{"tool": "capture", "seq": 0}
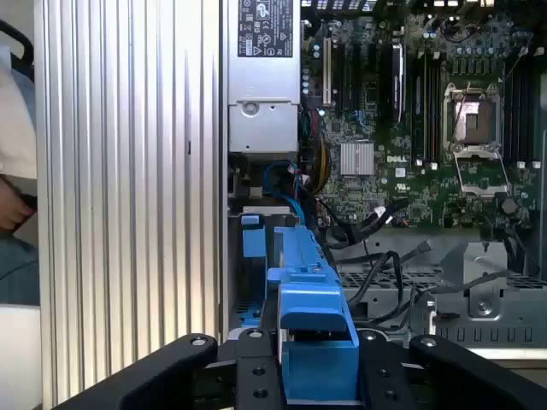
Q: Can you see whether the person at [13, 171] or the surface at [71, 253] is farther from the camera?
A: the person at [13, 171]
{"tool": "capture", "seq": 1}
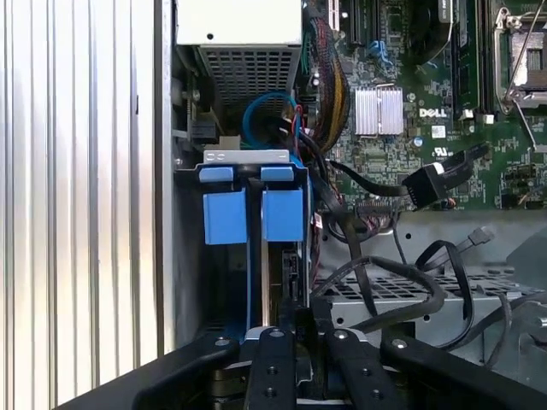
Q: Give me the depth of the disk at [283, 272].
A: 17.9 centimetres
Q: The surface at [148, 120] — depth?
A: 32.5 centimetres
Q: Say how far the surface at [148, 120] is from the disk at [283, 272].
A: 22.8 centimetres
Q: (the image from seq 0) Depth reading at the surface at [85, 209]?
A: 47.4 centimetres
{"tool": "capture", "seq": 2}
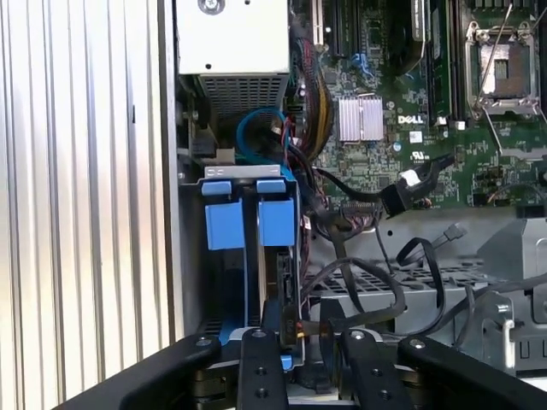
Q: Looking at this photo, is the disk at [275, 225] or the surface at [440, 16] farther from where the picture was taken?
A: the surface at [440, 16]
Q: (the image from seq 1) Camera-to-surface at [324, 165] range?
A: 23.7 centimetres
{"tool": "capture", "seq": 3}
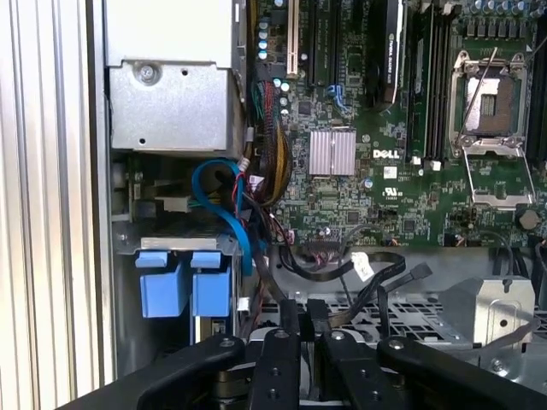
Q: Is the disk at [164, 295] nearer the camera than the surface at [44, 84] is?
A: yes
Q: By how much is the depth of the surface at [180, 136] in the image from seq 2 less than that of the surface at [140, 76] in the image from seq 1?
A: 11.8 centimetres
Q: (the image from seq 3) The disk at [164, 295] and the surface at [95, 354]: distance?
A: 5.9 centimetres
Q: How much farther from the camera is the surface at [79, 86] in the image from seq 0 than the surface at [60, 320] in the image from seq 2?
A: 12.9 centimetres
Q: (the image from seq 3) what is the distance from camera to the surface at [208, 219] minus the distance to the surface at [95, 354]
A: 5.8 centimetres
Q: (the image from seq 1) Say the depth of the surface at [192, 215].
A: 20.3 centimetres
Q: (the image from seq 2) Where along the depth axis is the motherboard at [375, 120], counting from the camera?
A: 32.7 centimetres
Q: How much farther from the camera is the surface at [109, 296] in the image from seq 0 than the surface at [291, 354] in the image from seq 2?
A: 28.2 centimetres
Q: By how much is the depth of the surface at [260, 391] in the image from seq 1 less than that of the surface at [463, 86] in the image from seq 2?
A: 25.6 centimetres
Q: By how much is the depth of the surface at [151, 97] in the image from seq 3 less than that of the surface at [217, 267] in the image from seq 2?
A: 14.5 centimetres
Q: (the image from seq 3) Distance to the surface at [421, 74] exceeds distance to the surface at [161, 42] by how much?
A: 12.8 centimetres
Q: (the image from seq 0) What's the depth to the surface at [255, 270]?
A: 38.5 centimetres
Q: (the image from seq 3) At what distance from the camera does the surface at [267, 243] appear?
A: 32.7 centimetres
